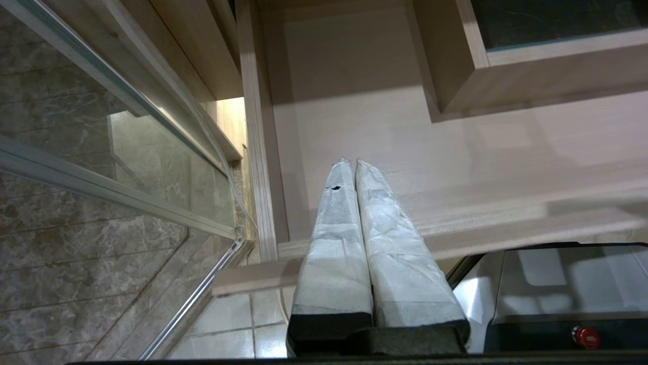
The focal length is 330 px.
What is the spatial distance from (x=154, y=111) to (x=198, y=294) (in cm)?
37.6

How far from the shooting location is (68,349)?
23.72 inches

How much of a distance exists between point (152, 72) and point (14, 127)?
18.7cm

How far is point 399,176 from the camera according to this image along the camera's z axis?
44.5 cm

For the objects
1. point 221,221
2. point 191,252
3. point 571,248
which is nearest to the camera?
point 571,248

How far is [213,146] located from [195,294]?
28.1 centimetres

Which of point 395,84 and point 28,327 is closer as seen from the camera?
point 395,84

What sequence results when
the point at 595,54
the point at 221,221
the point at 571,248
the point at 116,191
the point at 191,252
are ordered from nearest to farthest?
the point at 116,191 < the point at 595,54 < the point at 571,248 < the point at 221,221 < the point at 191,252

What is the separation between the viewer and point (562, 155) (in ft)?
1.479

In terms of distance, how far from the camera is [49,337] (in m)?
0.609

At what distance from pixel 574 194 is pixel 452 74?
231 millimetres

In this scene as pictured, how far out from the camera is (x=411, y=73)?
0.482 meters

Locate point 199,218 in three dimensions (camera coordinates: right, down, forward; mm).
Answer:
(-176, 42, 457)

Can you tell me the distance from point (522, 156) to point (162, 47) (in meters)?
0.471

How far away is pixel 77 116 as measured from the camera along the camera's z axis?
253 mm

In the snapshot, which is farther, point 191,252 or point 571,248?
point 191,252

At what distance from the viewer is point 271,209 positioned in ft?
1.035

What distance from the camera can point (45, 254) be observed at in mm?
648

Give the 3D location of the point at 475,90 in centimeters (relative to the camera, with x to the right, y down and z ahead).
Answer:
(18.7, -12.1, 40.6)

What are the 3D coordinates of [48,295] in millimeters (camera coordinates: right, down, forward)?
(-531, 206, 627)

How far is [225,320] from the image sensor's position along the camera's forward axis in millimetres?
632

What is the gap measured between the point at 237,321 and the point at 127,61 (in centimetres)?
49.3

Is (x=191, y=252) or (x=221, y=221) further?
(x=191, y=252)
